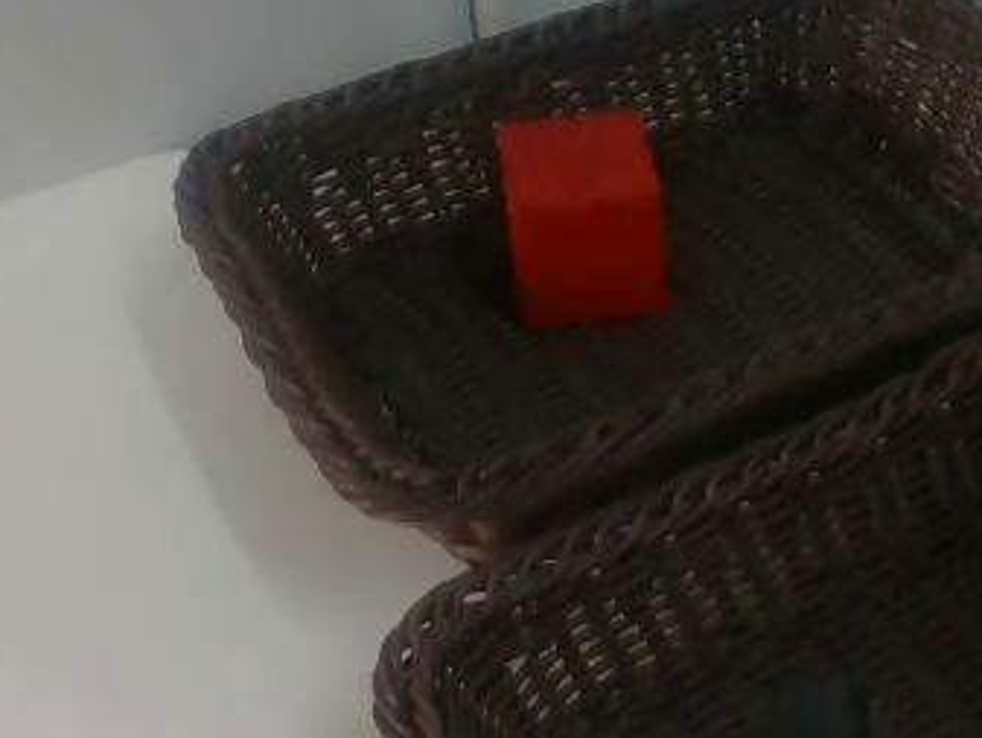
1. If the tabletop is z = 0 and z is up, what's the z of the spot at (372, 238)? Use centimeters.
2.5 centimetres.
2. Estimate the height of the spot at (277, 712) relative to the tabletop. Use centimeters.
0.0 centimetres.
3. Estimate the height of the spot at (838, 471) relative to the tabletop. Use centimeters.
5.4 centimetres.
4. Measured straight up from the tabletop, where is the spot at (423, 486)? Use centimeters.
7.3 centimetres.
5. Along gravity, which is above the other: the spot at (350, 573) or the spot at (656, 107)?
The spot at (656, 107).
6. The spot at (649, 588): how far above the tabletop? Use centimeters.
4.2 centimetres.
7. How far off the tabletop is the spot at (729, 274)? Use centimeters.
1.7 centimetres.
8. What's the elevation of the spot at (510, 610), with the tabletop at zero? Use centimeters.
5.7 centimetres.
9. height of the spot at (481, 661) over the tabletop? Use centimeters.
4.8 centimetres.
